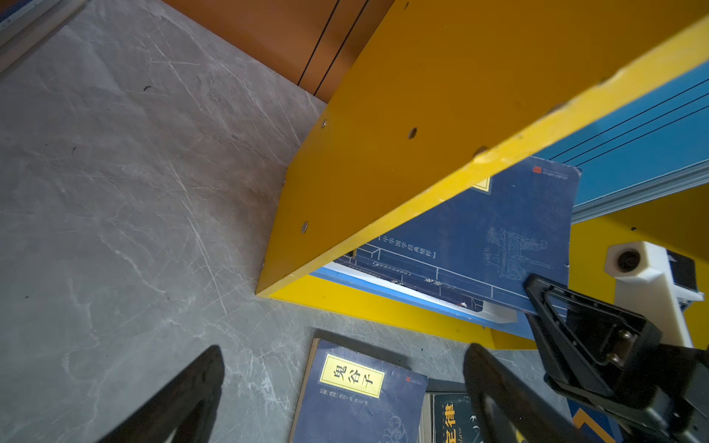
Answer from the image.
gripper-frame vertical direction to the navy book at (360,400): down
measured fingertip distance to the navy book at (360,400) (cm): 28.4
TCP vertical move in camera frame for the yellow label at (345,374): down
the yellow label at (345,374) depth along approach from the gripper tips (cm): 14.0
